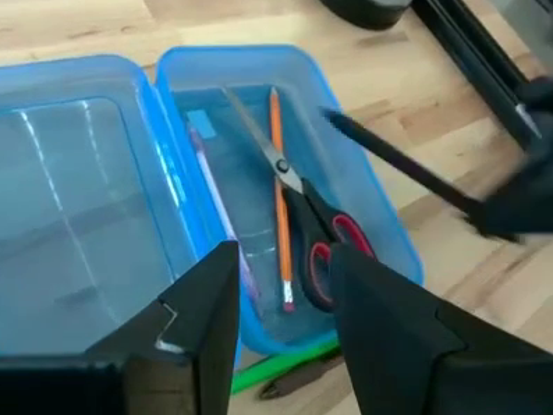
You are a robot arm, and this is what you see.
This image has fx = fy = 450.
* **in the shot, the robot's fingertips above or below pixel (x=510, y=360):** above
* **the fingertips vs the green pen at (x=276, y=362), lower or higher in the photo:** higher
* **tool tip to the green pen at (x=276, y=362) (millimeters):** 202
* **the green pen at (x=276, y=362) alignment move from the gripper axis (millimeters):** right 10, down 150
